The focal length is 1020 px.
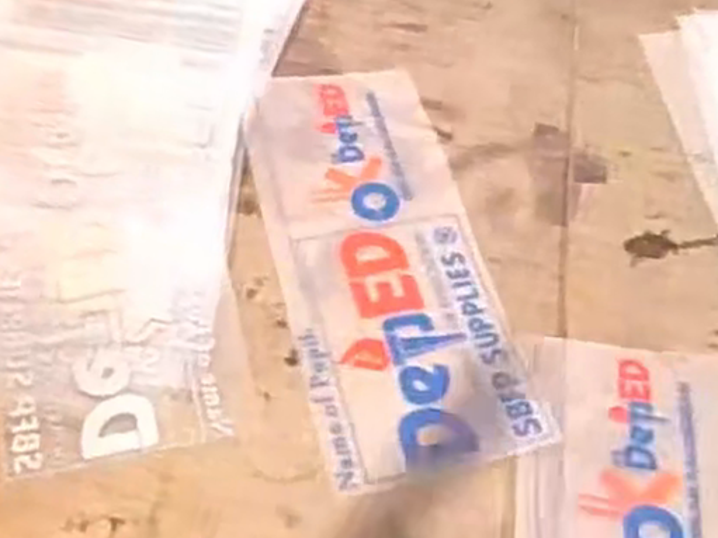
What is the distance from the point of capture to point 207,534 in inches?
16.86

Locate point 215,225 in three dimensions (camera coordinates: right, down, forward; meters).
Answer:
(-0.072, -0.022, 0.504)

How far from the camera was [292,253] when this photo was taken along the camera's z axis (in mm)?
508

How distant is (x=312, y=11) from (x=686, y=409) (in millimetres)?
301

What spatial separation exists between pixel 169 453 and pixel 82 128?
18.2 centimetres

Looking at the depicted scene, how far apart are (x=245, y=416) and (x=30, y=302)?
11.4 centimetres

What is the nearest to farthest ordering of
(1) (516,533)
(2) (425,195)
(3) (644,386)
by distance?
(1) (516,533) < (3) (644,386) < (2) (425,195)

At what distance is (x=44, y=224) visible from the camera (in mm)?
492

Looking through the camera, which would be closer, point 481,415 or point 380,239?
point 481,415

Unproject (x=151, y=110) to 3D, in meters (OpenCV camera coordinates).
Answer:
(-0.111, -0.085, 0.533)

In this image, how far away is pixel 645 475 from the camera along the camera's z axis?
0.456 meters

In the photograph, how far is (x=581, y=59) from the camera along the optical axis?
1.927ft

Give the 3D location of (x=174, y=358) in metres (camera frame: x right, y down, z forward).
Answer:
(-0.084, 0.040, 0.464)

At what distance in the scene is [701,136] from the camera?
1.819ft

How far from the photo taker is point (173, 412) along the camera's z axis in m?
0.453

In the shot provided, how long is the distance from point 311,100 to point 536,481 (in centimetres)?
23.5

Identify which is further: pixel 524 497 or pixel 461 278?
pixel 461 278

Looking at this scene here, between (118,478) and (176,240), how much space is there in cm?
11.7

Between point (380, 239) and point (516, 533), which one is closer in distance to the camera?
point (516, 533)

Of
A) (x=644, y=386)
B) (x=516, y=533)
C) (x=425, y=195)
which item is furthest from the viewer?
(x=425, y=195)

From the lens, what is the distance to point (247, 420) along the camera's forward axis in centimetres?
45.7

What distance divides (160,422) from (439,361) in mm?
130

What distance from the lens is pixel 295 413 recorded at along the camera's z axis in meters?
0.462
